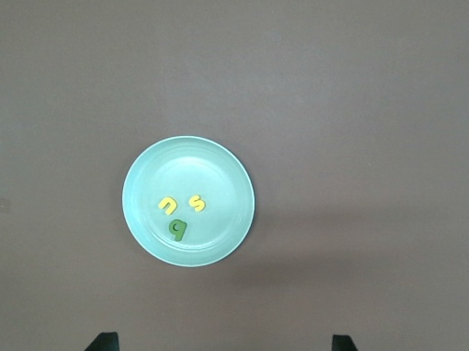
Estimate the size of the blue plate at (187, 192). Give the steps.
Physical size: about 19.8 cm
Edge pixels: (122, 201), (254, 201)
Apparent size = 254 - 122 = 132 px
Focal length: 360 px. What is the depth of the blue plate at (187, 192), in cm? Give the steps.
Distance = focal length * physical size / apparent size = 360 * 19.8 / 132 = 54.0 cm
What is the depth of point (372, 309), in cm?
58.2
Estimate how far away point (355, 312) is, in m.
0.584
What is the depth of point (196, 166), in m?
0.550
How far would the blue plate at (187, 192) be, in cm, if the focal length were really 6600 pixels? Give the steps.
Distance = focal length * physical size / apparent size = 6600 * 19.8 / 132 = 990.0 cm
